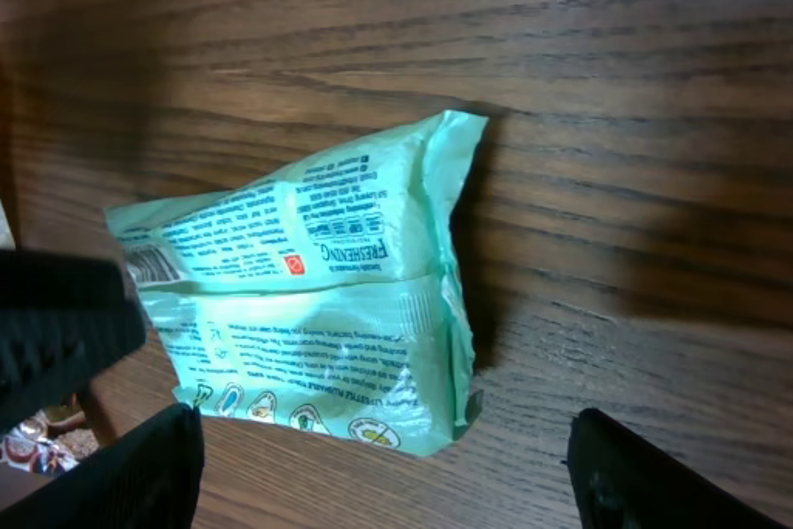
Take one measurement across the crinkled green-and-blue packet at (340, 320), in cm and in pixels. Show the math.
True span ≈ 6.8 cm
Endpoints: (295, 165), (376, 444)
Span in pixels = sqrt((376 - 295)^2 + (444 - 165)^2) = 291 px
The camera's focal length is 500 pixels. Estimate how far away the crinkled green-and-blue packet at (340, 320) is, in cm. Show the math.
Distance from the camera = focal length * true span / span in pixels = 500 * 6.8 / 291 = 11.7 cm
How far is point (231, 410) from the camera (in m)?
0.151
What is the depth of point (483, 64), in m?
0.108
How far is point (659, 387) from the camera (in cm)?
11.4
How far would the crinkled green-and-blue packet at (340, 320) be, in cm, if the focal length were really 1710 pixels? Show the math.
Distance from the camera = focal length * true span / span in pixels = 1710 * 6.8 / 291 = 40.0 cm
